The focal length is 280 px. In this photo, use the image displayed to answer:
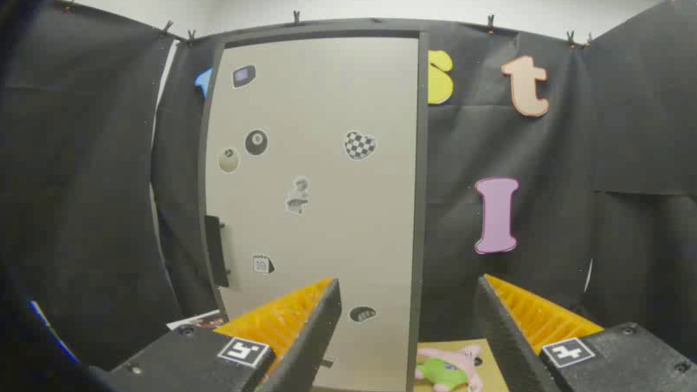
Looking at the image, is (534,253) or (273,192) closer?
(273,192)

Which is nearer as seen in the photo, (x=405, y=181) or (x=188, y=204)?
(x=405, y=181)

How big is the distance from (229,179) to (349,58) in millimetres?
329

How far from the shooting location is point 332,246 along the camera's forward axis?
0.46 metres

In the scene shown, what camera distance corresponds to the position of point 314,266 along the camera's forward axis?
1.557ft

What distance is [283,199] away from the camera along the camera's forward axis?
1.552ft

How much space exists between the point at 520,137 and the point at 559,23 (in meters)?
0.74

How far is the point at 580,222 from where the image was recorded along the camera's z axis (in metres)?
0.78

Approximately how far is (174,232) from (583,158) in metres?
1.78

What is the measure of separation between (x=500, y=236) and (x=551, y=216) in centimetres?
21.1

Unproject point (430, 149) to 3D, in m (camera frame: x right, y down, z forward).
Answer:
(0.286, -0.187, 0.942)

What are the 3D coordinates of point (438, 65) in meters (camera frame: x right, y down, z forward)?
(0.318, -0.556, 0.898)

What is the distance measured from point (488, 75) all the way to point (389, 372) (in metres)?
1.11

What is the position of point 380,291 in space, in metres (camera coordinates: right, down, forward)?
(0.048, 0.189, 0.455)

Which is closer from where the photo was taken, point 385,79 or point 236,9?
point 385,79

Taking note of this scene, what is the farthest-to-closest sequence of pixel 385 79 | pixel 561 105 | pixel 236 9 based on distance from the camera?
pixel 236 9, pixel 561 105, pixel 385 79

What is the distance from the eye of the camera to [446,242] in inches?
37.37

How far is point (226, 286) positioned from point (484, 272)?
870mm

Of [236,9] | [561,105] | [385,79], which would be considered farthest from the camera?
[236,9]

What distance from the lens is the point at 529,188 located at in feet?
2.78

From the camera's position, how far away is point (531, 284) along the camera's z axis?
0.86 metres

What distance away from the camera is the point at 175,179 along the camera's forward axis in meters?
1.10

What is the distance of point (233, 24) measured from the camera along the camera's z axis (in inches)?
43.03
